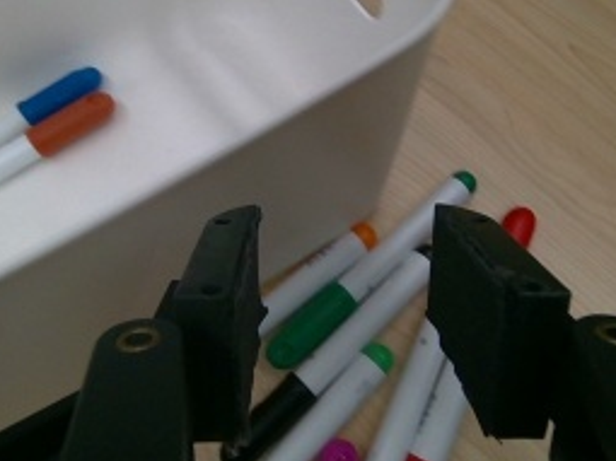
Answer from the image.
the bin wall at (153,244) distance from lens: 138 millimeters.
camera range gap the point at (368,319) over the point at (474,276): 157 millimeters.
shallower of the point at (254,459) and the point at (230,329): The point at (230,329).
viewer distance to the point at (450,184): 259 millimeters.
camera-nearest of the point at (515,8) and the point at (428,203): The point at (428,203).
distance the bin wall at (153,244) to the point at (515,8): 279 millimeters.
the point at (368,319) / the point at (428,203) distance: 64 millimeters.
